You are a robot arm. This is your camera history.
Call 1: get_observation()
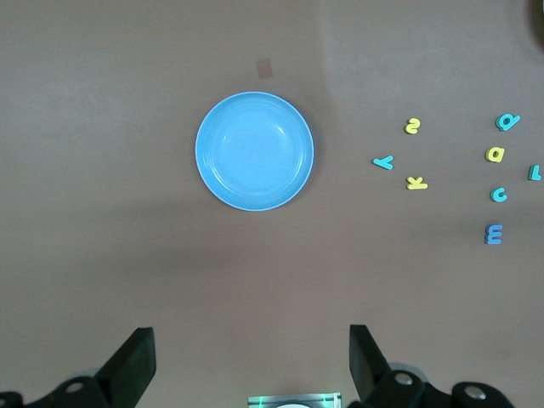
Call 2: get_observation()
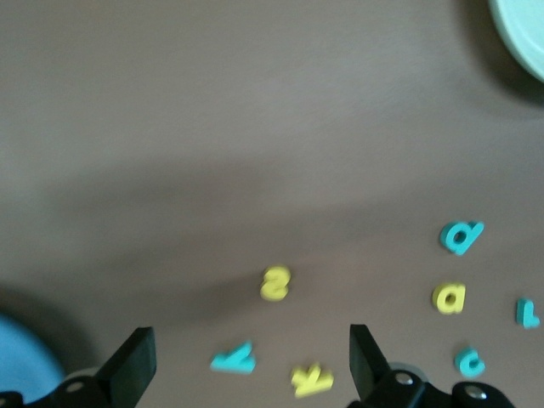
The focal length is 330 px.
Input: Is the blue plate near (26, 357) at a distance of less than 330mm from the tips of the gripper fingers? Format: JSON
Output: {"result": true}
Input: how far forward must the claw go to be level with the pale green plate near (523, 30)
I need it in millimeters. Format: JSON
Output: {"result_mm": 86}
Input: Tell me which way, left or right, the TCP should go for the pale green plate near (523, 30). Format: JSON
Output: {"result": "right"}
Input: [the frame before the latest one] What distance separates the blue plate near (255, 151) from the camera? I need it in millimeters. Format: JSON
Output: {"result_mm": 567}
